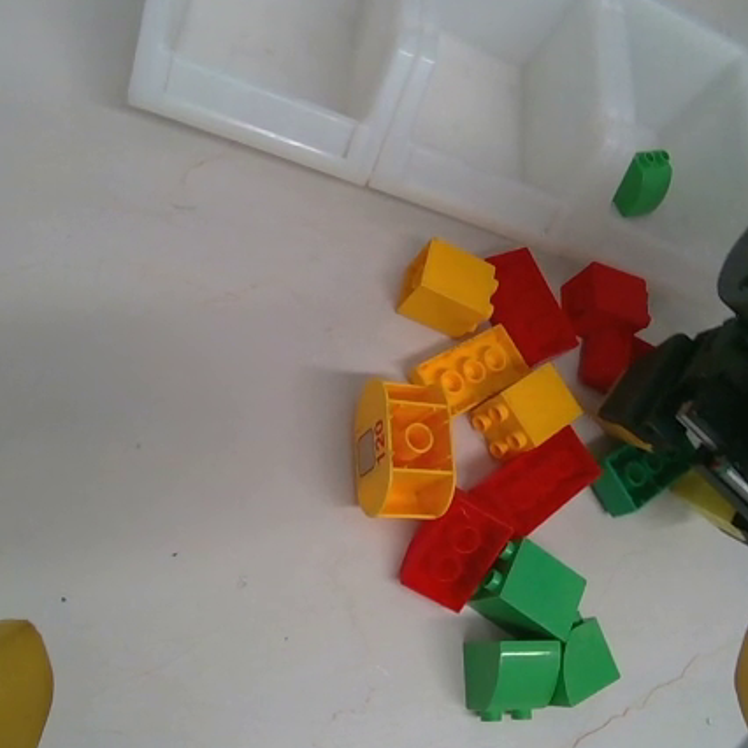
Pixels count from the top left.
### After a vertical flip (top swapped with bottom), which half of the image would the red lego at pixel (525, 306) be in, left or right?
Right.

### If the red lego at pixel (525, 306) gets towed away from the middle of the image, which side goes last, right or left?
Left.

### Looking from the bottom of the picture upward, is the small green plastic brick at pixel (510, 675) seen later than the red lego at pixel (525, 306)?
No.

